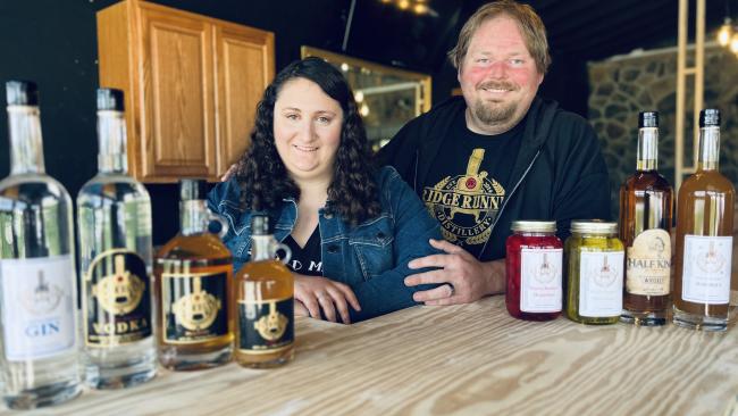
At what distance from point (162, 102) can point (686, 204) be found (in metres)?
2.42

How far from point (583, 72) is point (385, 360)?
6.54m

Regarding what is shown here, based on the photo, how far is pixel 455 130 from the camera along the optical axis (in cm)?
178

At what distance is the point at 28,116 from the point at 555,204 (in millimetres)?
1332

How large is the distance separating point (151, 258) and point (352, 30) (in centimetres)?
351

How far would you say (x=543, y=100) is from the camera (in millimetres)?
1709

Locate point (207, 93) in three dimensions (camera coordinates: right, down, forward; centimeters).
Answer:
(-86, -61, 287)

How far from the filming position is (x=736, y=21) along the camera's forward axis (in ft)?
16.9

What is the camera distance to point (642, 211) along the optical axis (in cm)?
90

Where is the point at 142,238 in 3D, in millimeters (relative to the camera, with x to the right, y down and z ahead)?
(-267, 35, 633)

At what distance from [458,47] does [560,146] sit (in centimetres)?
48

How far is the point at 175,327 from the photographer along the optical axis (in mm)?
645

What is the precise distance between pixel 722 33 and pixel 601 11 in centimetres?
100

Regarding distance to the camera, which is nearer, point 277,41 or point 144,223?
point 144,223

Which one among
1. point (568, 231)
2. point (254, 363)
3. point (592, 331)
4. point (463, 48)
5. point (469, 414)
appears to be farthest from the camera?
point (463, 48)

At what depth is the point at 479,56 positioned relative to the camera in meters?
1.63

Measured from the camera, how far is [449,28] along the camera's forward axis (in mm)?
4551

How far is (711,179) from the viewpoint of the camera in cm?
85

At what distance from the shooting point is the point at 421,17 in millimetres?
4285

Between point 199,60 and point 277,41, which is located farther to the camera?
point 277,41

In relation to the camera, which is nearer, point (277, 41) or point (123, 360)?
point (123, 360)

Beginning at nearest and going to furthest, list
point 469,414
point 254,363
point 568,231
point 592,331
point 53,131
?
point 469,414 < point 254,363 < point 592,331 < point 568,231 < point 53,131

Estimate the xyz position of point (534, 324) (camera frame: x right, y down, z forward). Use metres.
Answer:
(0.28, 0.20, 0.92)
